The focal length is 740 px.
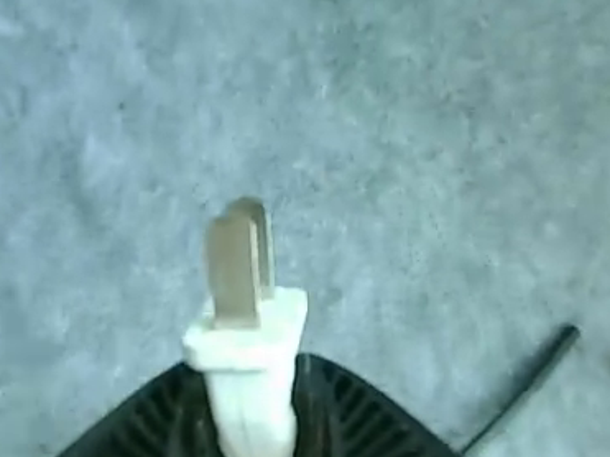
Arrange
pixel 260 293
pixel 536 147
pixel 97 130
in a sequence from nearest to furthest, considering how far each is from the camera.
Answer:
1. pixel 260 293
2. pixel 97 130
3. pixel 536 147

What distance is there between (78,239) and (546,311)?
0.12 metres

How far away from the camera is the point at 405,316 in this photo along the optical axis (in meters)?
0.19

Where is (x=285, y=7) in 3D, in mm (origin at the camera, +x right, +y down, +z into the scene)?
(-4, -50, 169)

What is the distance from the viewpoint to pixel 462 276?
0.616ft

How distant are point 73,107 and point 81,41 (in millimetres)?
14

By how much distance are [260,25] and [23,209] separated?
0.07 m

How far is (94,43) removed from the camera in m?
0.16

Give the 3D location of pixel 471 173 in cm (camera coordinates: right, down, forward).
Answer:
(4.1, -1.4, 18.4)

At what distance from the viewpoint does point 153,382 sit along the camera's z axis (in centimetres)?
11.7

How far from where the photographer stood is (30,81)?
0.530ft

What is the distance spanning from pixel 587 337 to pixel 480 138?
62 mm

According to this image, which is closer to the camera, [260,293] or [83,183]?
[260,293]

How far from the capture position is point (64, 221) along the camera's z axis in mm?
167

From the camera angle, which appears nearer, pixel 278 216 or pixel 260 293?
pixel 260 293

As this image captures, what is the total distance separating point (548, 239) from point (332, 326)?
6.0cm

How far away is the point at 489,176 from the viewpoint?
0.607 feet

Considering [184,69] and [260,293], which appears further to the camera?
[184,69]

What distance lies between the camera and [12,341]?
169mm

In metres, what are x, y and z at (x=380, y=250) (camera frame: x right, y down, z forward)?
(0.019, 0.005, 0.182)

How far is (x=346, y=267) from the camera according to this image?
0.18 m

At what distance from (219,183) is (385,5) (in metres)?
0.06

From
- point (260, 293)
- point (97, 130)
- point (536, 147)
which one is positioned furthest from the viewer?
point (536, 147)
